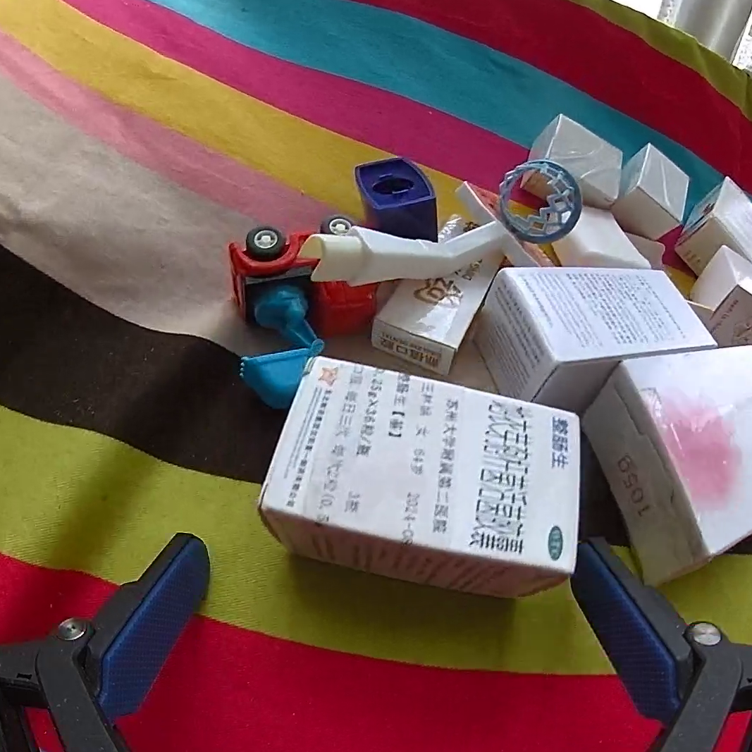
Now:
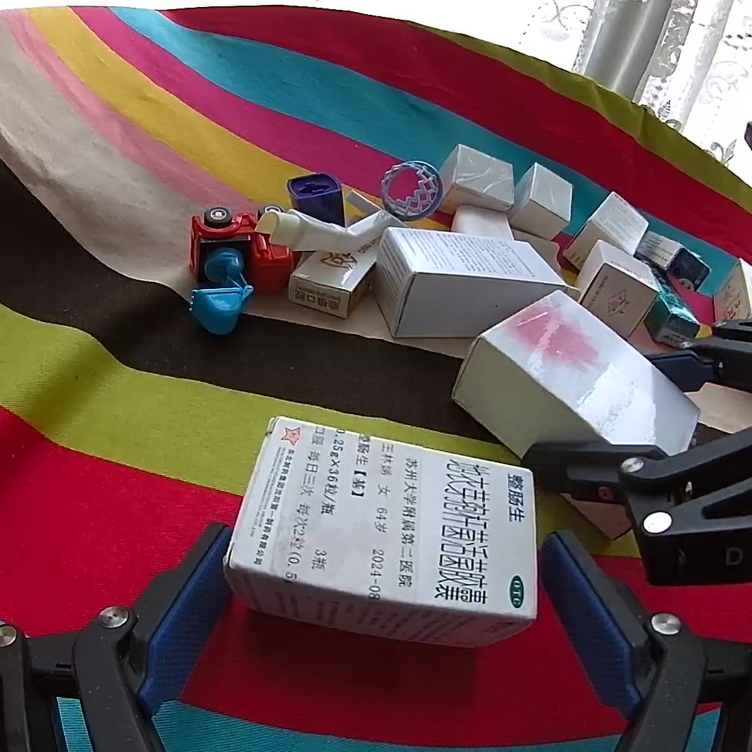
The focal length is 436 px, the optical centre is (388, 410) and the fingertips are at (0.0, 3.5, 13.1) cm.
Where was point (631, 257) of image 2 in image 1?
out of view
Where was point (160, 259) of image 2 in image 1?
[191, 295]
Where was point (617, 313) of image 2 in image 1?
[742, 339]
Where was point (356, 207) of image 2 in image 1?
[450, 209]
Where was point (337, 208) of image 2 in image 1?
[428, 216]
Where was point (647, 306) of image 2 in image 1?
out of view
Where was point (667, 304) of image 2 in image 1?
out of view
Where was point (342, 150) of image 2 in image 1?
[415, 120]
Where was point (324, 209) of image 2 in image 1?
[410, 217]
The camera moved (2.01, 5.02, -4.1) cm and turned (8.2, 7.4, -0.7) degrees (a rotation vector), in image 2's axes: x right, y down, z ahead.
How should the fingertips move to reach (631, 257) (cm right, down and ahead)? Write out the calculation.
Match in image 1: out of view, so can't triangulate
Estimated depth ≈ 23.5 cm
Right of the camera ≈ 15.6 cm
Down from the camera ≈ -9.8 cm
Offset = (right, down, depth) - fingertips = (15.6, -9.8, 23.5) - (0.0, 3.5, 13.1) = (15.6, -13.3, 10.4) cm
Would closing now pinch that exact spot? no
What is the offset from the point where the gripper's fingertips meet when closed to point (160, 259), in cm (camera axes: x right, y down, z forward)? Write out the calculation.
Match in image 1: (191, 295)
Lens distortion: too large to triangulate
Estimated depth ≈ 17.9 cm
Right of the camera ≈ -10.9 cm
Down from the camera ≈ -7.2 cm
Offset = (right, down, depth) - fingertips = (-10.9, -7.2, 17.9) - (0.0, 3.5, 13.1) = (-10.9, -10.7, 4.8) cm
Would closing now pinch that exact spot? no
